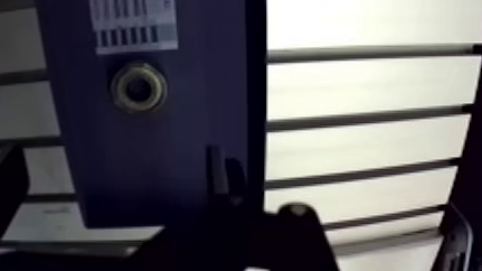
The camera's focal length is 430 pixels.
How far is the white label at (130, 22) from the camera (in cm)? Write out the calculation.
Real span ≈ 5.0 cm
Endpoints: (93, 25), (175, 19)
Apparent span = sqrt((175 - 93)^2 + (25 - 19)^2) = 82 px
Depth = focal length * real span / apparent span = 430 * 5.0 / 82 = 26.2 cm
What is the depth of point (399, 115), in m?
0.295
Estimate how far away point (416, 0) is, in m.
0.252
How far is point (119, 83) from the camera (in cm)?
25.6
